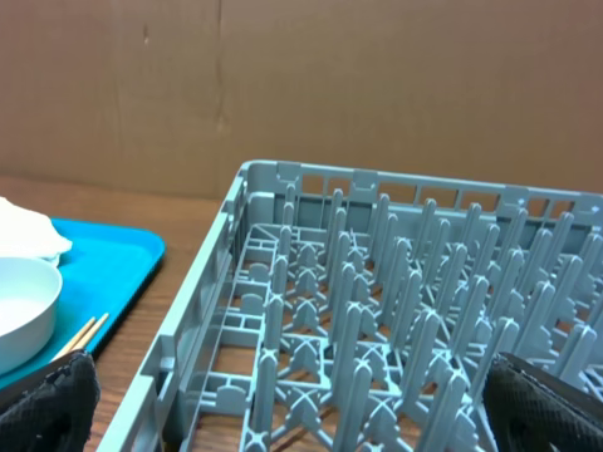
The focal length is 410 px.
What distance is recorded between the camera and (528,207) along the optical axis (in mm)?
522

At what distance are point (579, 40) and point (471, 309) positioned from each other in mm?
403

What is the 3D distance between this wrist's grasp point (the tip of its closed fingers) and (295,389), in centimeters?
20.2

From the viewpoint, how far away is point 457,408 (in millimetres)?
229

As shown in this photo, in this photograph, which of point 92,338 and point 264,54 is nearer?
point 92,338

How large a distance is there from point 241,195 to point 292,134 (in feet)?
0.587

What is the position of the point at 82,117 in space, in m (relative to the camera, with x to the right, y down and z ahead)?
(-0.325, -0.161, 0.590)

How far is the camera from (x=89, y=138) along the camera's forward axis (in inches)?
23.81

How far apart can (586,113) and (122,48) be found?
62.9cm

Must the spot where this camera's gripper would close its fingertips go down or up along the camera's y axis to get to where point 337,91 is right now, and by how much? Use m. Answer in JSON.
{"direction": "up", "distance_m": 0.217}

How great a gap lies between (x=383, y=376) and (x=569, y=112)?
1.499 feet

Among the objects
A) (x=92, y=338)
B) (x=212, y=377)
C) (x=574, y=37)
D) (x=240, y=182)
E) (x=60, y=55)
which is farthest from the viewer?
(x=60, y=55)

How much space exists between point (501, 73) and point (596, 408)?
55.9 centimetres

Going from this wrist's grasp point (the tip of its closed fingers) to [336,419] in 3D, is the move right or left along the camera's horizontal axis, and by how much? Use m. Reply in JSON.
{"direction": "right", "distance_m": 0.028}

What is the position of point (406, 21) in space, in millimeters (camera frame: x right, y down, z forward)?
(131, -256, 513)

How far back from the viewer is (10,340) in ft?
0.919

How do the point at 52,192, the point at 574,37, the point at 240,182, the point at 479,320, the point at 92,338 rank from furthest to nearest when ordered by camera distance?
the point at 52,192, the point at 574,37, the point at 240,182, the point at 479,320, the point at 92,338

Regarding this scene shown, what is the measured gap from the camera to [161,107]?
57.5 cm

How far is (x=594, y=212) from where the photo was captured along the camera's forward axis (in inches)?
19.92

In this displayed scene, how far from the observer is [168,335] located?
21.7 centimetres

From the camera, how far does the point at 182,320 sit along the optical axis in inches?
9.12

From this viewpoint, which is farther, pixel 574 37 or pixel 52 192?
pixel 52 192

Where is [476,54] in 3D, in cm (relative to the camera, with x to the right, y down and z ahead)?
(22.4, -21.9, 52.4)

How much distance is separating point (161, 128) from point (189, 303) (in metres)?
0.416

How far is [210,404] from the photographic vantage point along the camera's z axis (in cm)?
28.0

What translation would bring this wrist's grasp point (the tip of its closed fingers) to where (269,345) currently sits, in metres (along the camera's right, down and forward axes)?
(-0.019, 0.047, 0.183)
